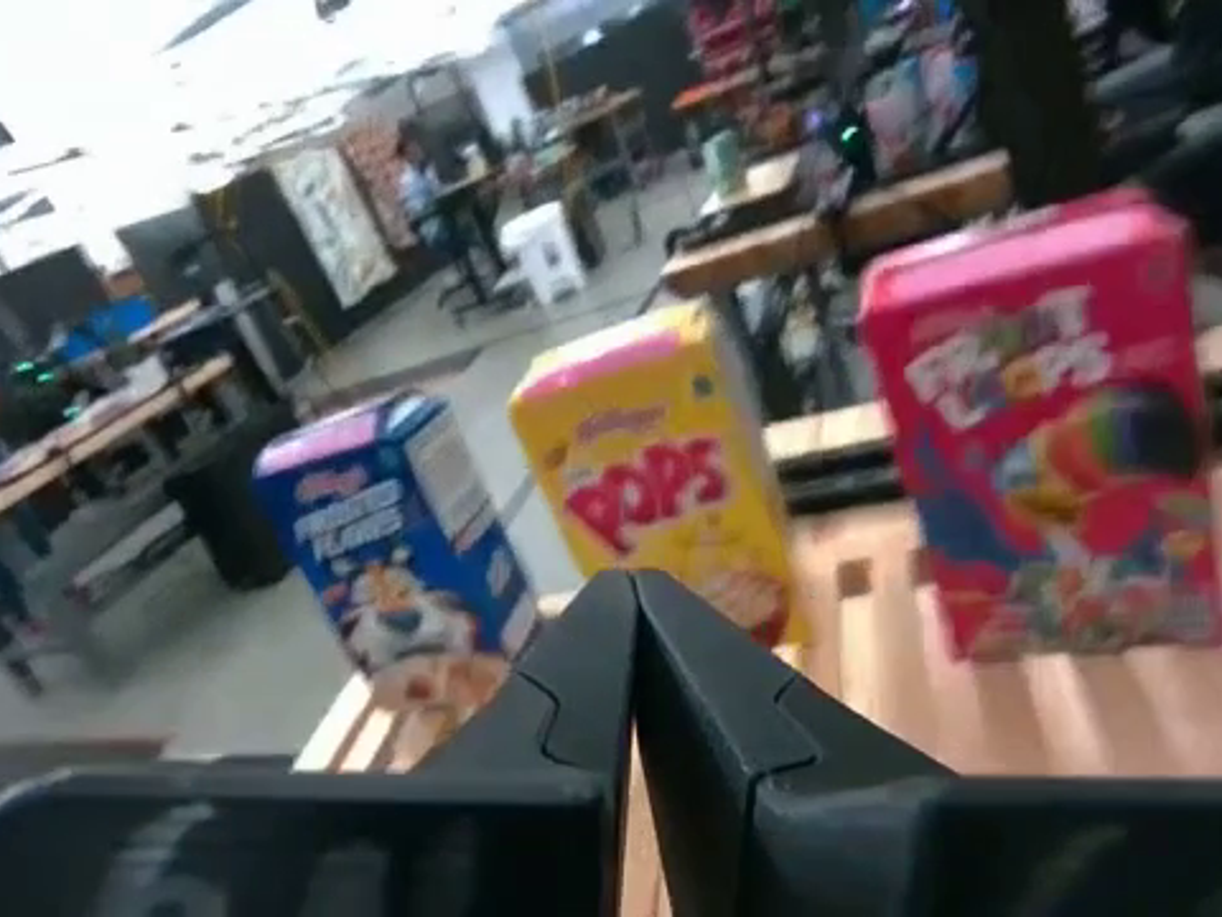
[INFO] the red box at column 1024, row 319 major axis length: 12.6 centimetres.
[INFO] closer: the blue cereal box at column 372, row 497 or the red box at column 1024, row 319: The red box.
